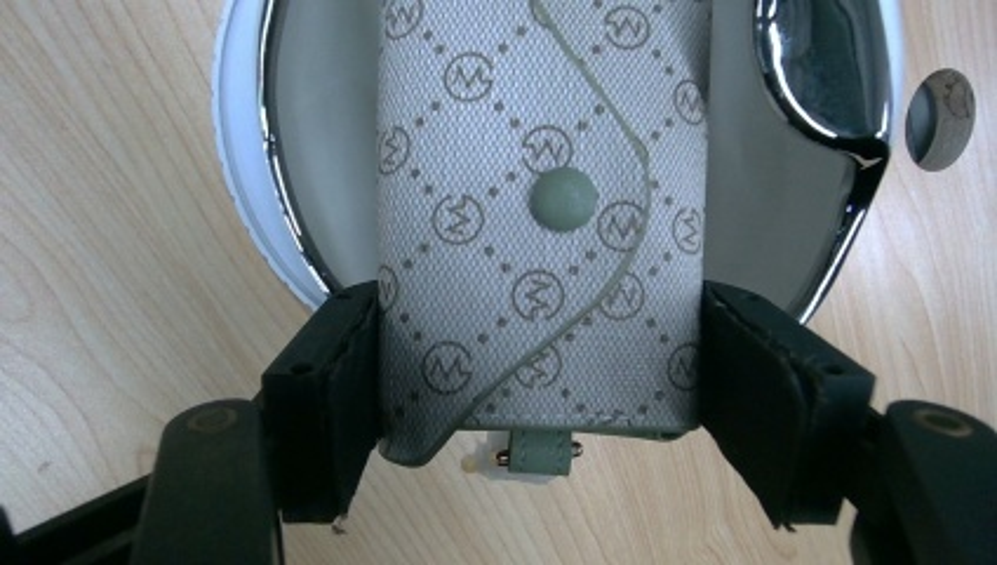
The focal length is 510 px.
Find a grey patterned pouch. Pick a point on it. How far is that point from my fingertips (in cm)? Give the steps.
Where the fingertips would meet: at (538, 311), depth ≈ 11.2 cm
Grey patterned pouch: at (542, 222), depth ≈ 8.3 cm
Ahead = object depth − fingertip depth = 8.3 − 11.2 = -2.9 cm
Right of the fingertips ≈ -0.2 cm
Down from the fingertips ≈ -1.6 cm
Total distance = √(ahead² + right² + down²) = √((-2.9)² + (-0.2)² + (-1.6)²) = 3.3 cm
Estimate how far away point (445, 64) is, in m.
0.082
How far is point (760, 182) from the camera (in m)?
0.118
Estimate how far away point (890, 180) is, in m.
0.253
